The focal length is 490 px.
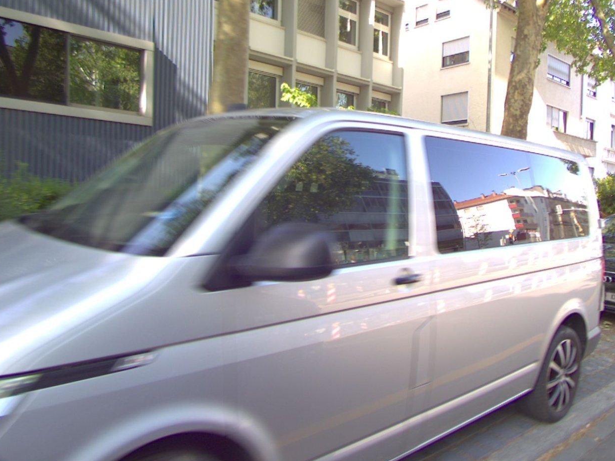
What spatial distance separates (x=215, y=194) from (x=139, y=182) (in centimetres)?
45

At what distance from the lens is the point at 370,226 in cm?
265

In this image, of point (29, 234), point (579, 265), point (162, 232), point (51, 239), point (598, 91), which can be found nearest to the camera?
point (162, 232)

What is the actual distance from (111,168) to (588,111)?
36.8 m

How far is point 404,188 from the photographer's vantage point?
239cm

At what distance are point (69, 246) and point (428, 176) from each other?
1.62 metres

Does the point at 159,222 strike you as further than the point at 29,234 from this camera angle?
No

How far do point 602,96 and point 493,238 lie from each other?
3836 centimetres

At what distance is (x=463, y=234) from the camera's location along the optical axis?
2.58 meters

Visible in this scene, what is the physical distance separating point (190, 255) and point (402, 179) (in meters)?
1.59

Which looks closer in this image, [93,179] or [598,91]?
[93,179]

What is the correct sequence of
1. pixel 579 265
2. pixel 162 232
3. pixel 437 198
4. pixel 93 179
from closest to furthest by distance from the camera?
1. pixel 162 232
2. pixel 437 198
3. pixel 93 179
4. pixel 579 265

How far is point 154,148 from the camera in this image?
2.72 m

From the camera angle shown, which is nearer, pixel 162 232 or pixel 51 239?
pixel 162 232

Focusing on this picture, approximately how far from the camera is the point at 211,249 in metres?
3.16

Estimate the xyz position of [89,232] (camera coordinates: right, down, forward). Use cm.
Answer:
(-82, 0, 187)

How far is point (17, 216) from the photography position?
7.83 feet

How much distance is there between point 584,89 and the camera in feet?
105

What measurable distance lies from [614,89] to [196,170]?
41.8m

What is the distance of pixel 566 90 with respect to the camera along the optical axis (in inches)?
1198

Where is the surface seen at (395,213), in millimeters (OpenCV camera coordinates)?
(429, -79, 2419)

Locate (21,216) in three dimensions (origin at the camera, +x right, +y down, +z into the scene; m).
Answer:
(-1.38, -0.06, 2.40)

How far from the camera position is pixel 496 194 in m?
2.91
